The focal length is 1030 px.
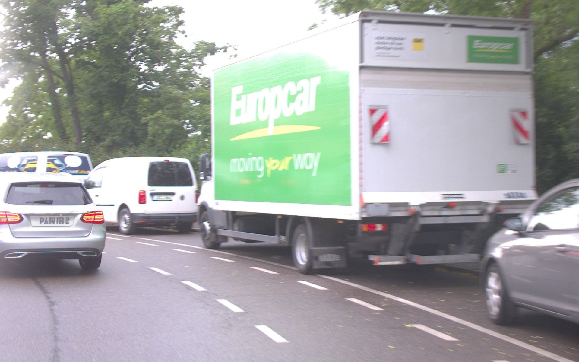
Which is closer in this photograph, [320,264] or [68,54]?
[320,264]

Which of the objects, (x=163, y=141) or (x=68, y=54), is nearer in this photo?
(x=163, y=141)

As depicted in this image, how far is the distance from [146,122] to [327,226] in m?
20.0

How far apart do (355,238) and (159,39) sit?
710 inches

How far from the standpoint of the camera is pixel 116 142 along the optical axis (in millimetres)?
34143

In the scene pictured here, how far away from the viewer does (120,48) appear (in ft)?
109

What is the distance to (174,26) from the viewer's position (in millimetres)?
33405

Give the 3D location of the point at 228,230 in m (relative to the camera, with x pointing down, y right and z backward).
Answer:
(0.93, -1.05, -18.25)

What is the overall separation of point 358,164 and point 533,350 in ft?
14.7

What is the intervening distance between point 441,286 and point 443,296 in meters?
1.14

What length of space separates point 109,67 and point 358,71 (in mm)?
20297

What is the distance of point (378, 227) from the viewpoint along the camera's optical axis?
12.8 meters

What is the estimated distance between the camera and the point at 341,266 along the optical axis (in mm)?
14565

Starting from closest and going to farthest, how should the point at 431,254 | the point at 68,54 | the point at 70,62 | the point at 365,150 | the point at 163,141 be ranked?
the point at 365,150
the point at 431,254
the point at 163,141
the point at 68,54
the point at 70,62

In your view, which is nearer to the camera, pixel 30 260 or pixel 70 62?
pixel 30 260

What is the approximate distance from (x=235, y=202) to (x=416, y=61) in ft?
18.5

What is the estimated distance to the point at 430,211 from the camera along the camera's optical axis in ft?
42.2

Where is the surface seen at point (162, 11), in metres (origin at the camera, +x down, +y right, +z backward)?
(-5.25, -3.97, -32.88)

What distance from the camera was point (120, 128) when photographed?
1347 inches

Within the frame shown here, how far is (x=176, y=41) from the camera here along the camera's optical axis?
105ft

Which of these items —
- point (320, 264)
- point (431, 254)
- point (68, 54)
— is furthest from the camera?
point (68, 54)

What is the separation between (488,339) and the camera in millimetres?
9496

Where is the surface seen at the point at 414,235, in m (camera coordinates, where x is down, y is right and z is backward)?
(0.72, 1.59, -12.92)
